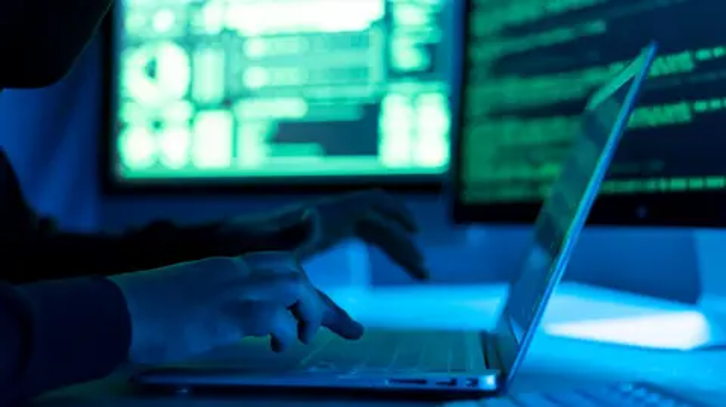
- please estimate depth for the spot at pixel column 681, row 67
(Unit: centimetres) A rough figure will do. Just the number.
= 101
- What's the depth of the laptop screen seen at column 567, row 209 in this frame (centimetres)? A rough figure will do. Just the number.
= 87
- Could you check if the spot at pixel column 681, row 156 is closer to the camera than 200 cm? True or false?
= true
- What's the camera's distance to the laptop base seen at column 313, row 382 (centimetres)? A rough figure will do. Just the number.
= 80
